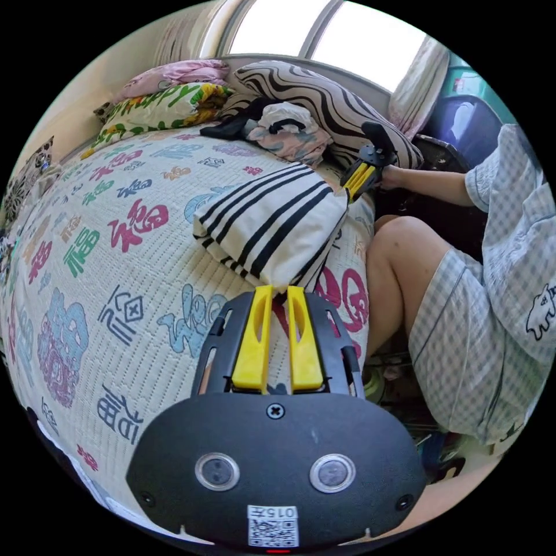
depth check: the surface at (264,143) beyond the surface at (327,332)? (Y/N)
Y.
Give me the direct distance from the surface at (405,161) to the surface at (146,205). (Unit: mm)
About 710 mm.
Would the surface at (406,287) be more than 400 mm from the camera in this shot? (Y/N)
N.
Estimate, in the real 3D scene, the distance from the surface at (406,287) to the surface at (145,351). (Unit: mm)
About 371 mm.
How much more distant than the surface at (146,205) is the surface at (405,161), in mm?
About 140 mm.
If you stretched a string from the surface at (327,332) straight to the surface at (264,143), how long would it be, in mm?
About 591 mm.
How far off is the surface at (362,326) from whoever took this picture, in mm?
About 219 mm.
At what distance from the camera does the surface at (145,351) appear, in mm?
About 129 mm.
